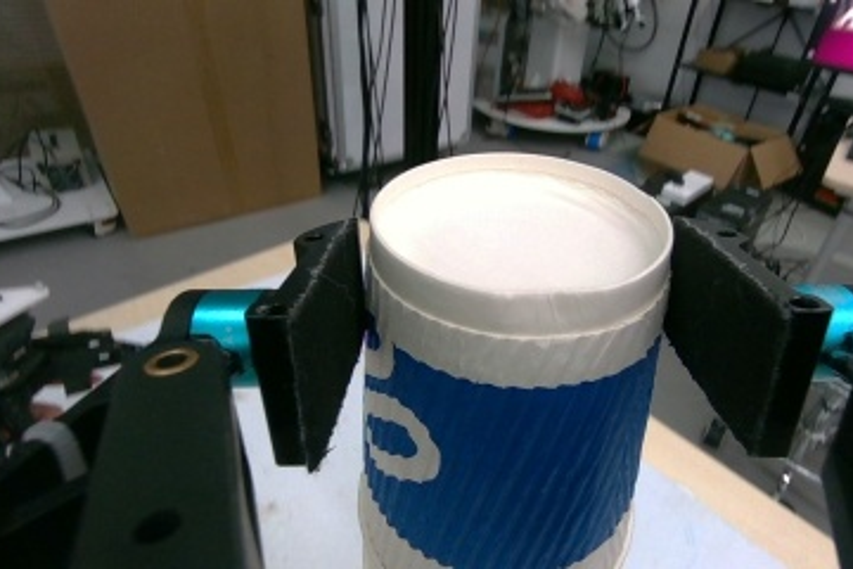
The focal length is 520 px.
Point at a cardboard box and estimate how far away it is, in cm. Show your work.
Location: (697, 138)
Opposite edges: (650, 131), (796, 173)
Apparent size = sqrt((796 - 650)**2 + (173 - 131)**2) = 152 px
Physical size ~ 71.0 cm
Depth = focal length * physical size / apparent size = 520 * 71.0 / 152 = 242.9 cm
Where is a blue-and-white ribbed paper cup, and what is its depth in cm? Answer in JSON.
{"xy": [482, 347], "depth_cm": 8.0}
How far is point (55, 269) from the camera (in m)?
1.745
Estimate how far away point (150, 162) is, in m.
1.781
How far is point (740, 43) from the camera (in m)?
2.847
